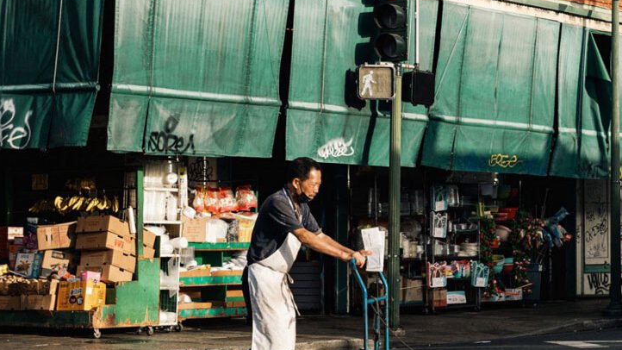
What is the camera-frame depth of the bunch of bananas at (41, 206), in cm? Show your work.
Edges: (27, 209), (54, 205)
True size across the line of sight ≈ 37.0 cm
Size in the image = sqrt((54 - 27)^2 + (209 - 205)^2) = 27 px
Focal length ≈ 1190 px
Distance from the camera = focal length * true size / size in the image = 1190 * 37.0 / 27 = 1630.7 cm
